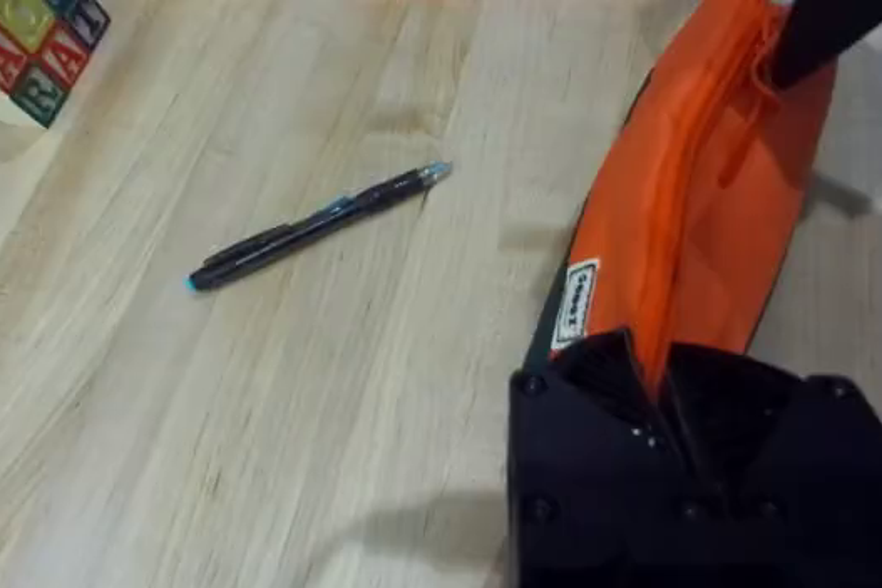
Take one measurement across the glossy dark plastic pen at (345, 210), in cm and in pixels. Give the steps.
Actual size ≈ 14.7 cm
Edge pixels: (187, 283), (449, 164)
Apparent size = √((449 - 187)² + (283 - 164)²) = 288 px
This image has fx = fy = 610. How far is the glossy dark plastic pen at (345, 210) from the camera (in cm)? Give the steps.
Depth = focal length × actual size / apparent size = 610 × 14.7 / 288 = 31.1 cm
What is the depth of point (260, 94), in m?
0.363
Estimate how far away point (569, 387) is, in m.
0.144
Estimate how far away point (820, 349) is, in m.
0.271
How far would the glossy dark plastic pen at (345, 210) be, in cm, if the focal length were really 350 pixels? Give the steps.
Depth = focal length × actual size / apparent size = 350 × 14.7 / 288 = 17.9 cm
